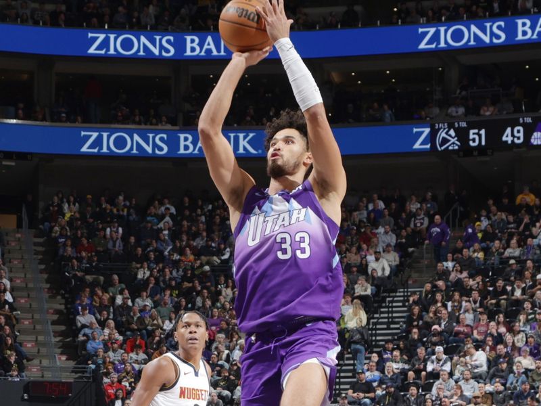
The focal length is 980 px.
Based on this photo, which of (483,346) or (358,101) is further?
(358,101)

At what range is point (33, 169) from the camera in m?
35.0

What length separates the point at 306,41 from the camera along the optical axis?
32.8 metres

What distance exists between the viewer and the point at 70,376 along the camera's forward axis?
23.9 m

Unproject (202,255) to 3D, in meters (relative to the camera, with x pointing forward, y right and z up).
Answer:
(28.06, -1.95, -1.50)

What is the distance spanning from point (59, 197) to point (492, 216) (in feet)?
43.7

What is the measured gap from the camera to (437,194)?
33938 millimetres

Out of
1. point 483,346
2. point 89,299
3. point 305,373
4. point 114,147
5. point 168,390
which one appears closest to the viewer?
point 305,373

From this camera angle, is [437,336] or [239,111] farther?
[239,111]

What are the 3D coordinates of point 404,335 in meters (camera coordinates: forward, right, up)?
(22.17, 3.04, -2.99)

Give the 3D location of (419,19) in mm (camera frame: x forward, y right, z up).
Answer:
(32250, 4905, 6039)

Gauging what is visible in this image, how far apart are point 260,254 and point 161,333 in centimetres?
1817

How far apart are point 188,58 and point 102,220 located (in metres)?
6.56

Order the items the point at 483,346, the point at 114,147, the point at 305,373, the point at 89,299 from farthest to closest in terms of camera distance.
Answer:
the point at 114,147, the point at 89,299, the point at 483,346, the point at 305,373

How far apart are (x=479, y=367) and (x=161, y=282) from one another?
983cm

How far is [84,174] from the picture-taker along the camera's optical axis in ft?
116

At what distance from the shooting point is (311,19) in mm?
35438

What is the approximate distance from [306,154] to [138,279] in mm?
20912

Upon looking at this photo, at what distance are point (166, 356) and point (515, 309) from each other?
13879 millimetres

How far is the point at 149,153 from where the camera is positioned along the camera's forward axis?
3247 centimetres

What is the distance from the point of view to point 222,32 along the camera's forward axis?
21.0 ft

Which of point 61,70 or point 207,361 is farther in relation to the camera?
point 61,70

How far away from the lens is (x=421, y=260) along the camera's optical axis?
27.9m
